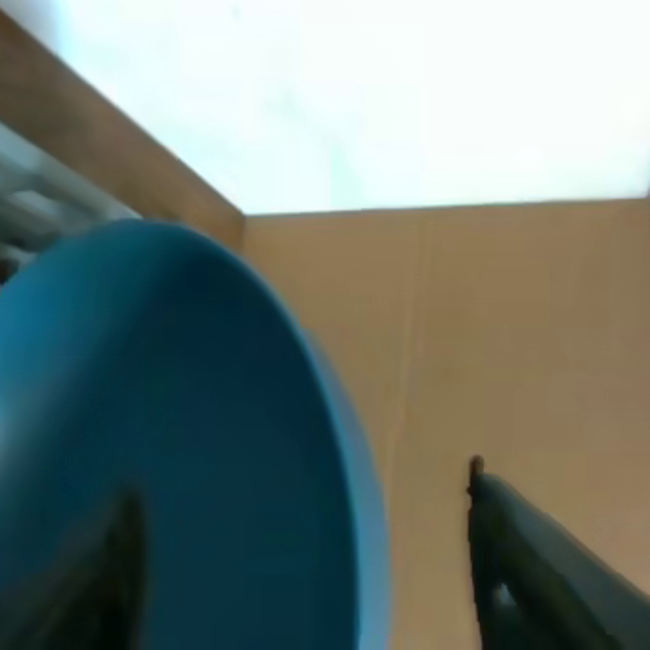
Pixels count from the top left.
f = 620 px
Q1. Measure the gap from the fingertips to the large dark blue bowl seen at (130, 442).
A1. 14.8 centimeters

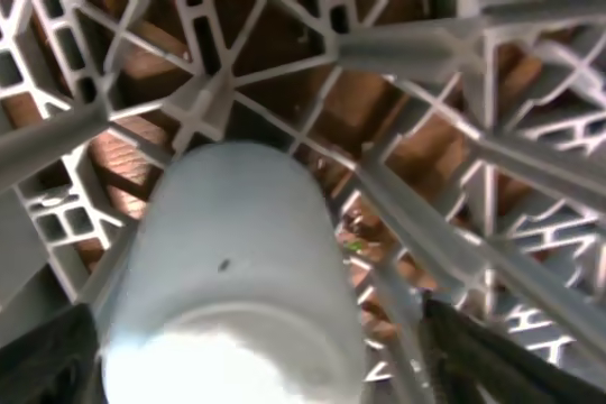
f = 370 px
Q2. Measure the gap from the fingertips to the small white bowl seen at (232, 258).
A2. 2.8 centimeters

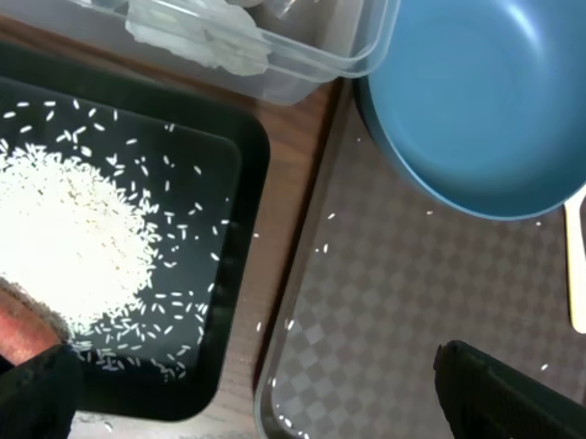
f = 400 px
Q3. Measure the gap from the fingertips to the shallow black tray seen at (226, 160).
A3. 19.6 centimeters

